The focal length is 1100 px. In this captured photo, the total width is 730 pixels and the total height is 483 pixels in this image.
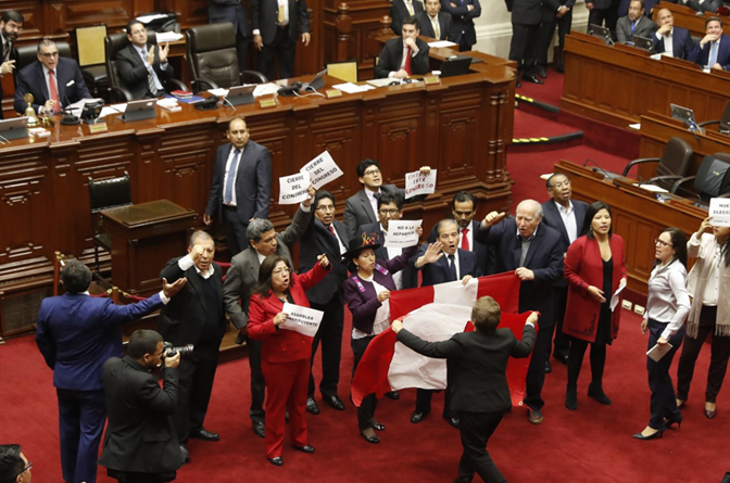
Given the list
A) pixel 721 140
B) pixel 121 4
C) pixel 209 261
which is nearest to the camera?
pixel 209 261

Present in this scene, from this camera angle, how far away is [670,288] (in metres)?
6.79

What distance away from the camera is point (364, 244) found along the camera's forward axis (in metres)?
6.59

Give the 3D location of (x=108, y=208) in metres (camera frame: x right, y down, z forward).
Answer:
(-1.92, -0.24, 8.20)

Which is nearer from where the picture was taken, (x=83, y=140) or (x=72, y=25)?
(x=83, y=140)

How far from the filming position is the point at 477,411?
5.85 m

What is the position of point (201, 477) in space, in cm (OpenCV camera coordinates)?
(-97, 140, 653)

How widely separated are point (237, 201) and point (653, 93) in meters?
5.98

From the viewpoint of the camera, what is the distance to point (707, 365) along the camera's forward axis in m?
8.16

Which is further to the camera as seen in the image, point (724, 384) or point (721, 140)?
point (721, 140)

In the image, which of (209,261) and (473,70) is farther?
(473,70)

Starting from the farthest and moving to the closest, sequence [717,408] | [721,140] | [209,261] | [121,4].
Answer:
[121,4], [721,140], [717,408], [209,261]

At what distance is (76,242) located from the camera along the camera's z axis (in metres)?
8.36

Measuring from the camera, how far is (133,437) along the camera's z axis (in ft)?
17.2

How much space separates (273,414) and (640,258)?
387cm

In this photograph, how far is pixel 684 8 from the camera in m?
14.0

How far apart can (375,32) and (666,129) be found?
424cm

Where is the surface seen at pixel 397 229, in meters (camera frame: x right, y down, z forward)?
(0.20, -0.07, 6.71)

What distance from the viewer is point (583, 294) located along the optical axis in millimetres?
7235

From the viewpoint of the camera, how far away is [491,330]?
581 cm

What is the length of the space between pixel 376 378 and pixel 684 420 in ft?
7.26

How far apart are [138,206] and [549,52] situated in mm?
8625

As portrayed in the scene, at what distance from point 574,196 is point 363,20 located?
4.62 metres
